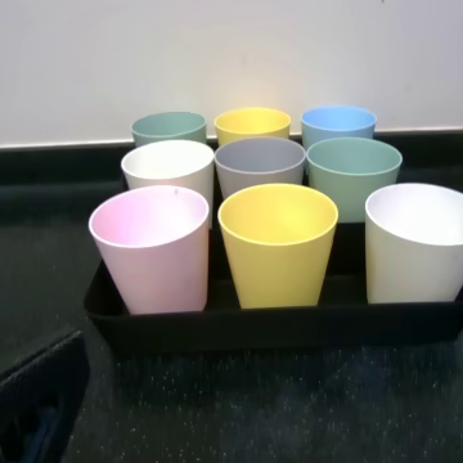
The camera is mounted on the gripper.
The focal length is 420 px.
**is the yellow cup at pixel column 277, row 216 more than 80 mm across
A) Yes B) No**
B

**Which vertical direction in the frame gets the white cup at pixel column 428, row 225 over to the black tray at pixel column 347, row 322?
A) down B) up**
A

**To get to the yellow cup at pixel column 277, row 216 in this view, which way must the white cup at pixel column 428, row 225 slide, left or right?
A) left B) right**
A

**Is the pink cup at pixel column 148, row 223 too wide relative to a 87 mm gripper opening?
A) Yes B) No**
B

